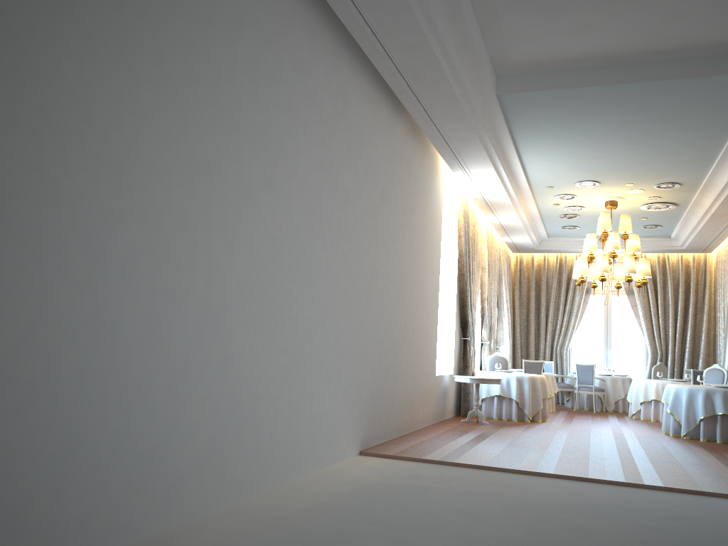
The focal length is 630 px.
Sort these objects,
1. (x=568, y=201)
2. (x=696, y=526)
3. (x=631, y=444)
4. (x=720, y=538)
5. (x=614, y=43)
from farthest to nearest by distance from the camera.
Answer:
(x=568, y=201) → (x=631, y=444) → (x=614, y=43) → (x=696, y=526) → (x=720, y=538)

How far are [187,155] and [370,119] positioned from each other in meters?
3.52

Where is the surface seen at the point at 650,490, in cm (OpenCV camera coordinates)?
(268, 203, 588)

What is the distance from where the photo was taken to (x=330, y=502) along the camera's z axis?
469cm

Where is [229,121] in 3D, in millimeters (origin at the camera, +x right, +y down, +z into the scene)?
(-937, -1056, 4408)

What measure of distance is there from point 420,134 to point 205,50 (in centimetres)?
541

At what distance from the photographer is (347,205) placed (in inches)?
256

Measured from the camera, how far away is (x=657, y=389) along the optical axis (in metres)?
13.0

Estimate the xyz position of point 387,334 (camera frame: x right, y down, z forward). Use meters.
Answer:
(0.29, 0.76, 7.80)

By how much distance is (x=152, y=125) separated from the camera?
3.64m

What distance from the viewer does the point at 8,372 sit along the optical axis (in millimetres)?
2765

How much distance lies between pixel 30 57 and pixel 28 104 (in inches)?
8.5

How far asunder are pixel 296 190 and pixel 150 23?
204cm

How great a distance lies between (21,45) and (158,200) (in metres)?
1.11

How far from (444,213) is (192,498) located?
28.6 feet

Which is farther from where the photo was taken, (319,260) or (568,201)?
(568,201)

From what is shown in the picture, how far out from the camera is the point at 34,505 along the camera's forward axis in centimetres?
290

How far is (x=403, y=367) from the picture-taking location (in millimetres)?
8482

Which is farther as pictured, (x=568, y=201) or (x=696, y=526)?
(x=568, y=201)

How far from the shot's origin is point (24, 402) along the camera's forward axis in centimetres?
284

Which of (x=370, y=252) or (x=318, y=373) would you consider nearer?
(x=318, y=373)

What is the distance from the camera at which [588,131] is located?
884 cm

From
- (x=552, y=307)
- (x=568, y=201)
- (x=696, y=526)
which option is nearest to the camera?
(x=696, y=526)
